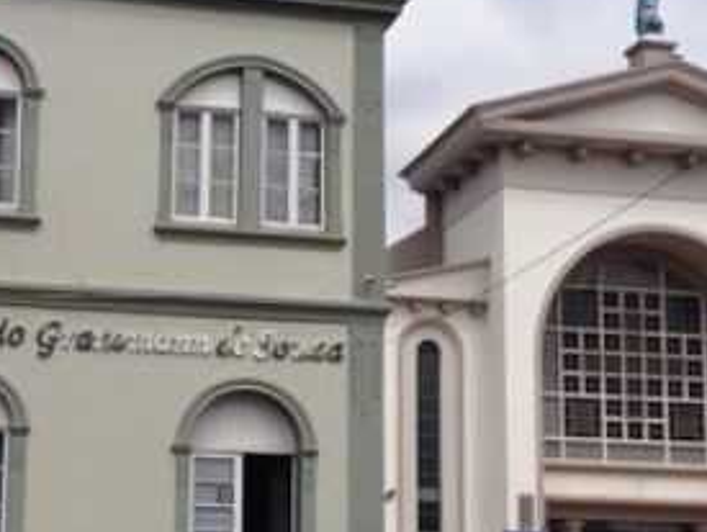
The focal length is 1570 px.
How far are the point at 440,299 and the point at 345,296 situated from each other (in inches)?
953

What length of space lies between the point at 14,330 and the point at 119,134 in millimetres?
2822

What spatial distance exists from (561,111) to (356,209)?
25294 mm

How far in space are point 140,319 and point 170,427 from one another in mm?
1370

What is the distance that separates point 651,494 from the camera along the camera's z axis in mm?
44966

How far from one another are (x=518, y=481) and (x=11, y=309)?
2612 centimetres

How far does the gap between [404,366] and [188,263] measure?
80.4 feet

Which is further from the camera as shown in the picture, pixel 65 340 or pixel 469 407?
pixel 469 407

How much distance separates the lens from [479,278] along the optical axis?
146 feet

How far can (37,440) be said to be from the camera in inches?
722

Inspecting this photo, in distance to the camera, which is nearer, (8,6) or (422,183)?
(8,6)

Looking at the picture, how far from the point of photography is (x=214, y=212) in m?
19.8

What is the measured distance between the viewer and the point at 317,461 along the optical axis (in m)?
19.3

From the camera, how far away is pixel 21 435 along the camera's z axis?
18286 mm

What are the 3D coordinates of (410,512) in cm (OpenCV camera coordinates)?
(155, 676, 4277)

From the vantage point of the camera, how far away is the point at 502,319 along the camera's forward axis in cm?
4373

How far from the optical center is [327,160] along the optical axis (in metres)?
20.2

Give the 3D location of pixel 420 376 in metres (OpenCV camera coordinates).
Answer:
(1.86, 3.10, 43.91)

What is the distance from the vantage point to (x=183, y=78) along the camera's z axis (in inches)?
779

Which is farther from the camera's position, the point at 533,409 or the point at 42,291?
the point at 533,409

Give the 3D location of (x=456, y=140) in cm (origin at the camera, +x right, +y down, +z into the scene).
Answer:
(290, -356, 4489)
